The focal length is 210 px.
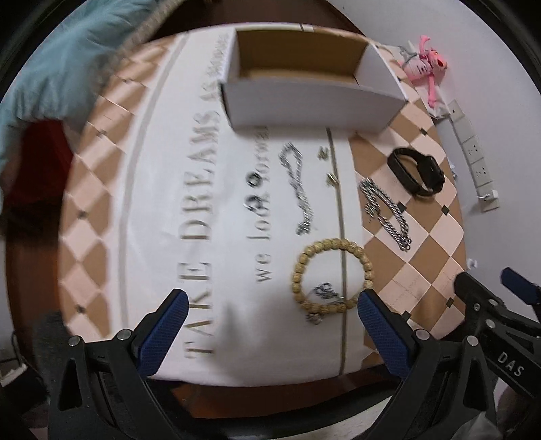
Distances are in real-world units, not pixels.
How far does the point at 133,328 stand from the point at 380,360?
0.265 m

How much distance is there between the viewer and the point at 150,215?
18.6 cm

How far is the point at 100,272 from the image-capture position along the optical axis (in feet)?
0.565

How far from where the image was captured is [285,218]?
19.1cm

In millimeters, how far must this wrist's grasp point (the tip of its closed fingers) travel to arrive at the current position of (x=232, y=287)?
61

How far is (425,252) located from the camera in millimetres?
190

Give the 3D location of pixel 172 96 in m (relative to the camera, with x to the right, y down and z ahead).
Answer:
(-0.133, -0.179, 0.213)

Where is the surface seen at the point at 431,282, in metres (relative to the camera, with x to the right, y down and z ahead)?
(0.188, 0.061, 0.184)

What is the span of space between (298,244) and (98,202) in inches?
9.37

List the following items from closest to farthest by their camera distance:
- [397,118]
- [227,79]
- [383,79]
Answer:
[227,79]
[383,79]
[397,118]

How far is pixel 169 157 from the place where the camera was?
0.197 metres

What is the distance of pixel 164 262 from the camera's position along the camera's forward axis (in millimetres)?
179

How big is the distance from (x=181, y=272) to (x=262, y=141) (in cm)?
15.4

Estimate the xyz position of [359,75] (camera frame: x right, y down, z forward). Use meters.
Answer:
(0.126, -0.220, 0.215)

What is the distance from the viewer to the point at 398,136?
21.5 centimetres

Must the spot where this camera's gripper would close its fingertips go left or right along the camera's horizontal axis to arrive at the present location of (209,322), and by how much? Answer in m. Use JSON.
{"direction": "left", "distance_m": 0.057}

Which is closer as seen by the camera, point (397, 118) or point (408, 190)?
point (408, 190)

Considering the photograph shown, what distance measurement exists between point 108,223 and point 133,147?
96 mm

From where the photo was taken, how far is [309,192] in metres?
0.196

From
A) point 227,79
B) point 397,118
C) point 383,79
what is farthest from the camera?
point 397,118

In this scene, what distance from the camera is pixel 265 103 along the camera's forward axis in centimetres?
16.8

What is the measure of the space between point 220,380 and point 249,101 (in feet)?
0.882

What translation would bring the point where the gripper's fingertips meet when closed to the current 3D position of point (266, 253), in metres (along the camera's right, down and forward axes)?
(-0.004, -0.014, 0.054)

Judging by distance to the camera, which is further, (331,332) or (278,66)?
(278,66)

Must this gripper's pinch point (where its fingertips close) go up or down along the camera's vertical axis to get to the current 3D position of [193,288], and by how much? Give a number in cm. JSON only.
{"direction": "down", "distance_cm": 1.9}

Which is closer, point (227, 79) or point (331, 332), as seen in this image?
point (227, 79)

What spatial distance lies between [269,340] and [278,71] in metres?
0.322
